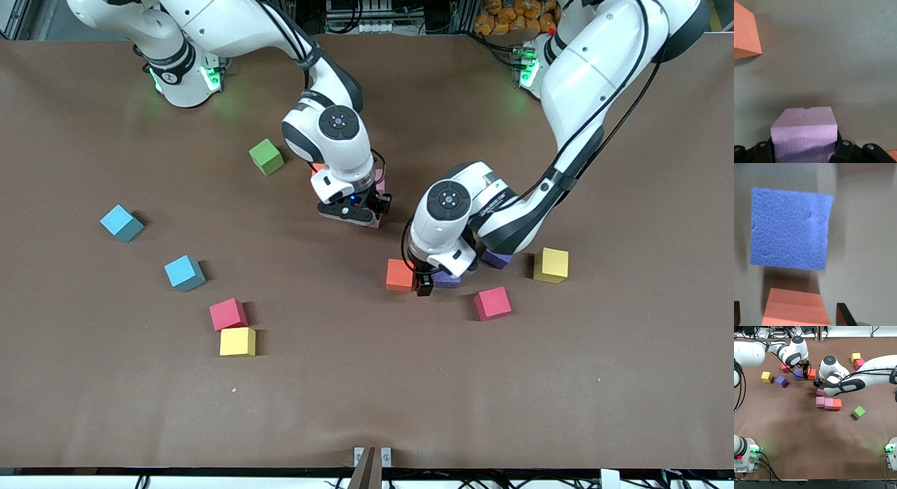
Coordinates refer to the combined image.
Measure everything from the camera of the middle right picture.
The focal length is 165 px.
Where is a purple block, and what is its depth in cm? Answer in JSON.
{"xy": [789, 228], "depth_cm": 12.6}
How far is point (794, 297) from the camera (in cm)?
18.2
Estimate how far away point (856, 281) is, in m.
0.201
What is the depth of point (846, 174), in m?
0.175
